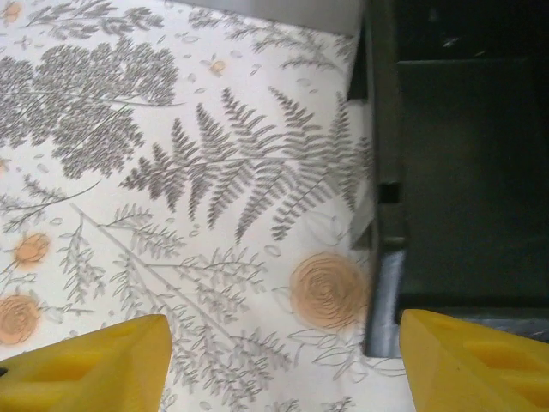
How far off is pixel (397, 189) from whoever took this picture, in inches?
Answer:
4.2
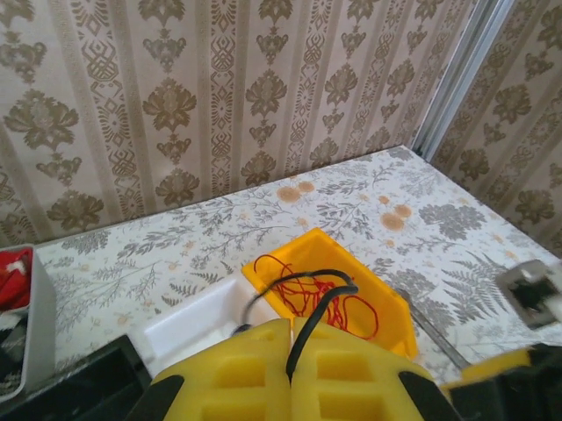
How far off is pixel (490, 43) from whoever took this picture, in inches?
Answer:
24.8
